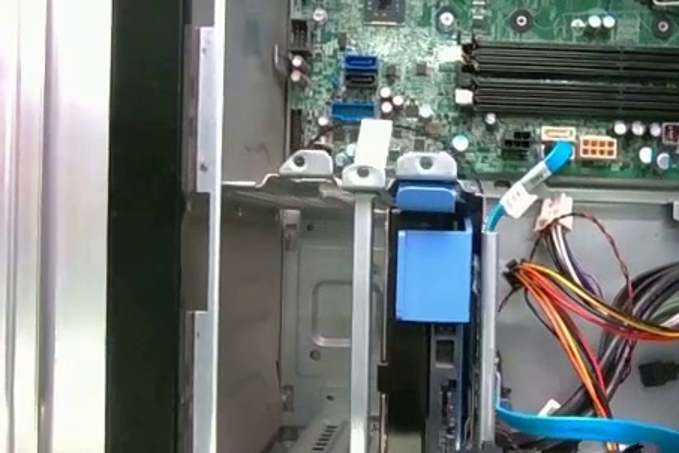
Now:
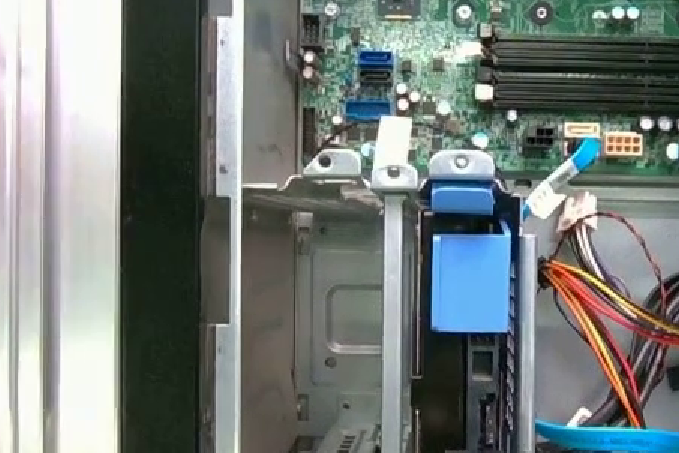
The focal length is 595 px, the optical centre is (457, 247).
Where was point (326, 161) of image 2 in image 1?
[300, 161]
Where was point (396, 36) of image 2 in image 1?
[381, 41]
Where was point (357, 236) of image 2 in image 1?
[342, 233]
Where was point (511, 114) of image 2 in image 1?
[490, 118]
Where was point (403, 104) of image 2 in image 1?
[387, 107]
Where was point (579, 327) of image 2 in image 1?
[549, 324]
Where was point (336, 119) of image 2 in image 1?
[322, 120]
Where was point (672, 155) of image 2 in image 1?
[645, 159]
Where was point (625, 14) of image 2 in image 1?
[602, 22]
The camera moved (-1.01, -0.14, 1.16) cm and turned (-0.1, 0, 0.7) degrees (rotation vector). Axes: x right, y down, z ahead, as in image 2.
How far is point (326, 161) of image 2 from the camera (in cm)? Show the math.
Match in image 1: (300, 161)
Lens distortion: small
Without the rotation = (300, 161) rotated by (0.1, 0, -0.7) degrees = (299, 162)
Parallax in x = 299 − 326 = -27 px
Pixels from centre = 299 − 457 = -158 px
Depth = (focal length × move right − pixels from centre × move ahead) ÷ parallax = (595 × (-1.01) − (-158) × 1.16) ÷ (-27) = (-600.95 − (-183.28)) ÷ (-27) = -417.67 ÷ (-27) = 15.5 cm
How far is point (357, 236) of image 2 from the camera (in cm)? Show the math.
Match in image 1: (342, 233)
Lens distortion: small
Without the rotation = (342, 233) rotated by (0.1, 0, -0.7) degrees = (342, 233)
Parallax in x = 342 − 357 = -15 px
Pixels from centre = 342 − 457 = -115 px
Depth = (focal length × move right − pixels from centre × move ahead) ÷ parallax = (595 × (-1.01) − (-115) × 1.16) ÷ (-15) = (-600.95 − (-133.4)) ÷ (-15) = -467.55 ÷ (-15) = 31.2 cm
